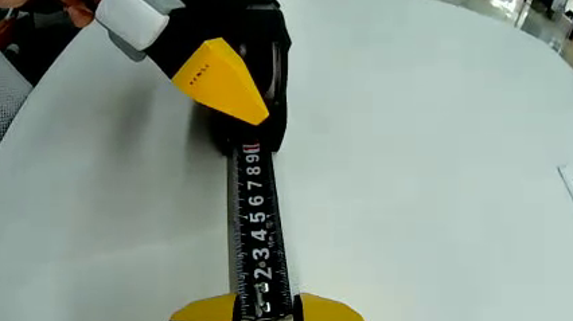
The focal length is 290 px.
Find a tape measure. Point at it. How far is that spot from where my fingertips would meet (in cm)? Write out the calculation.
Where the fingertips would meet: at (276, 285), depth: about 12.5 cm
Tape measure: at (254, 211), depth: about 13.7 cm
Forward = object depth - fingertip depth = 13.7 - 12.5 = 1.2 cm
Right of the fingertips: about -1.0 cm
Down from the fingertips: about -3.5 cm
Straight-line distance = sqrt(forward^2 + right^2 + down^2) = sqrt(1.2^2 + (-1.0)^2 + (-3.5)^2) = 3.8 cm
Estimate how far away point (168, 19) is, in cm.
12.1
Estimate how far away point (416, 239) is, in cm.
15.1
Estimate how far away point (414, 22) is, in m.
0.37
